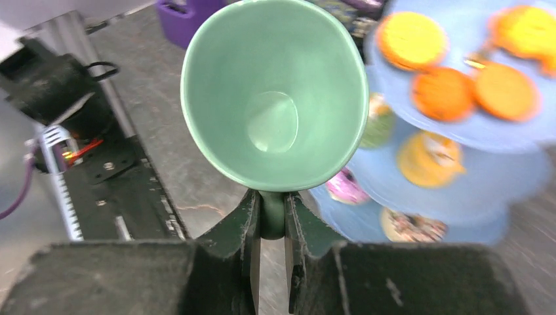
Query: quick q: pixel <185, 23> under 71 centimetres from the cam? (yes/no)
Result: yes
Query: When you look at this picture and think about how far things are from the camera, which would you say is nearer, pixel <446, 37> or pixel <79, 197>?
Result: pixel <446, 37>
Query: Along the viewing direction, how far away is pixel <274, 181>? Roughly is fine.
Result: approximately 12 centimetres
Query: Pixel <148, 212> is how far from the camera? Roughly is fine.
Result: approximately 38 centimetres
Query: What's the distance from my viewpoint to pixel <28, 99>? Roughly is fine.
Result: approximately 31 centimetres
Query: How far is pixel <148, 212> located from pixel <79, 197>? Roughly is fine.
Result: approximately 11 centimetres
Query: the depth at pixel <393, 52>? Roughly is fine.
Result: approximately 20 centimetres
